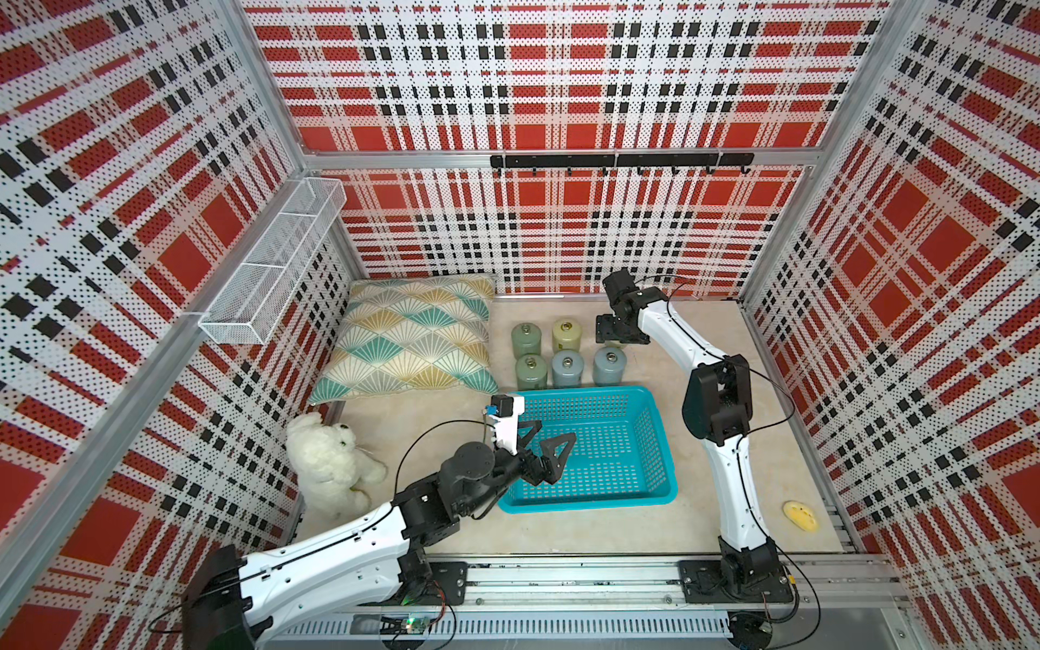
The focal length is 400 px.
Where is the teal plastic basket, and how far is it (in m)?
(618, 456), 0.912 m
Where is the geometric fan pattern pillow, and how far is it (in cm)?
(423, 333), 93.6 cm
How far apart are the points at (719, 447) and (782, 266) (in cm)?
72.7
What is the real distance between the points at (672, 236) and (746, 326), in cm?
34.8
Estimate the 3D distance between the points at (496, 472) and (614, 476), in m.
0.373
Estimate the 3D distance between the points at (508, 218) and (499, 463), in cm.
69.1
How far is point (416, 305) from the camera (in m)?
0.987
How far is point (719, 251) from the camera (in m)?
1.161
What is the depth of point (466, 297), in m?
1.061
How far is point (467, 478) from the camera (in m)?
0.523
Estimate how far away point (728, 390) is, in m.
0.654
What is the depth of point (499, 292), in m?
1.292
